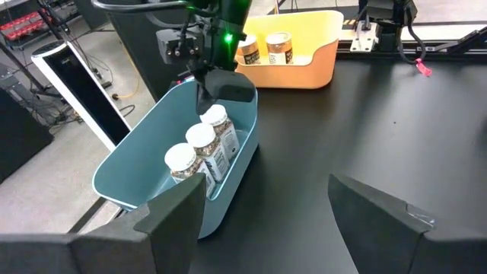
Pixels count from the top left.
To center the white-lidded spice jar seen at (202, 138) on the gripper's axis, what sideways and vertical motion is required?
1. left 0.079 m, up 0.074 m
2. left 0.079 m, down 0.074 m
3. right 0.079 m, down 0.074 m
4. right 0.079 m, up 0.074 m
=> 2
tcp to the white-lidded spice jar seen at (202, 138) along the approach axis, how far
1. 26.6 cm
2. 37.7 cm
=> 1
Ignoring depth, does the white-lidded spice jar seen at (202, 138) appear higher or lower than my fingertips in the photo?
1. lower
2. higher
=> 2
